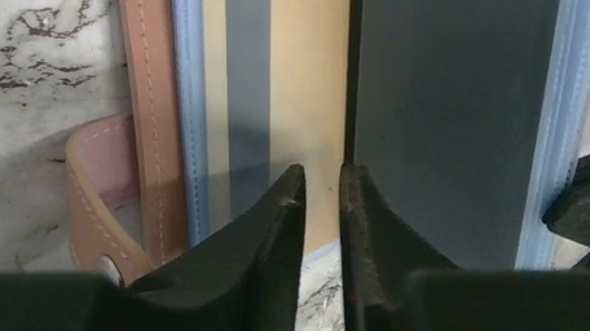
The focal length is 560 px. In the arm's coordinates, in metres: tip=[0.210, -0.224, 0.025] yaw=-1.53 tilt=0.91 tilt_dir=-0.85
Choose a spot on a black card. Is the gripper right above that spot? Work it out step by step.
Black card: pixel (449, 29)
Spot straight below the gripper: (290, 160)
Error right in the picture ≈ 0.027 m
Error up in the picture ≈ 0.038 m
Picture right, in the arm's axes = (cos(yaw), sin(yaw)) = (cos(-1.53), sin(-1.53)) = (0.041, -0.999)
Picture up, in the arm's axes = (-sin(yaw), cos(yaw)) = (0.999, 0.041)
Move = error right · picture right + error up · picture up = 0.027 · (0.041, -0.999) + 0.038 · (0.999, 0.041) = (0.039, -0.025) m
New position = tip + move = (0.210, -0.224) + (0.039, -0.025) = (0.249, -0.249) m
Length of the move = √(0.039² + (-0.025)²) = 0.046 m
Lined up (within 0.02 m)? 0.046 ≥ 0.02, so no
